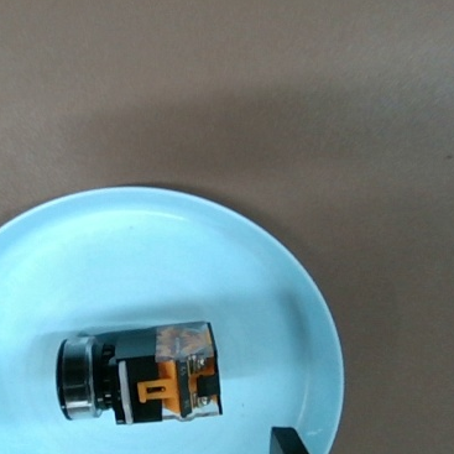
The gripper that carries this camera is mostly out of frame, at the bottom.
- Please report the distance between the fingertips and the blue plate at (6, 291).
- 90 millimeters, roughly.
- Please report the distance between the fingertips and the orange switch at (144, 374).
- 33 millimeters, roughly.
